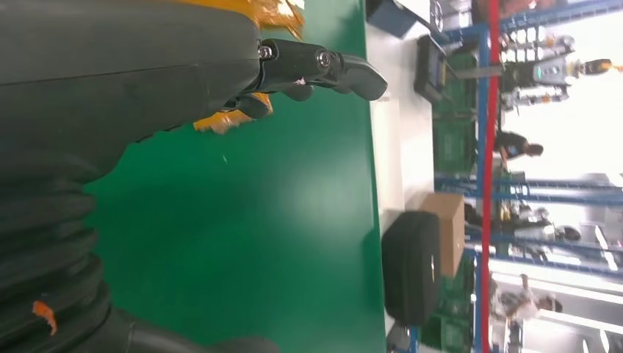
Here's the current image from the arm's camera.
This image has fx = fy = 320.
* **camera proximity point column 455, row 84 vs point column 98, row 187:** Point column 98, row 187.
* **3D dist point column 123, row 300 to point column 98, row 187:** 4.2 inches.
* **point column 123, row 300 depth from viewpoint:** 11.4 inches.
